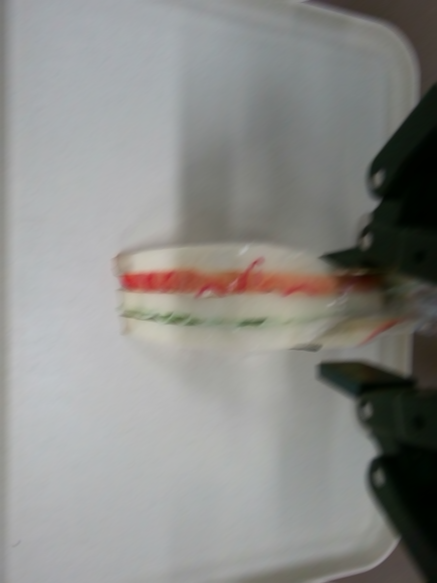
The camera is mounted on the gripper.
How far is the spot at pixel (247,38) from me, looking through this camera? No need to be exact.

9 inches

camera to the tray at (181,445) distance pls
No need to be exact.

9 inches

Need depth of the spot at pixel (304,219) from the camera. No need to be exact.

9 inches

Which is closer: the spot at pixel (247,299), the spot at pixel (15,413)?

the spot at pixel (247,299)

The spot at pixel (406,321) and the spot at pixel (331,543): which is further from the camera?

the spot at pixel (331,543)

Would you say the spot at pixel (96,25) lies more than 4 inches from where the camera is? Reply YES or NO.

YES

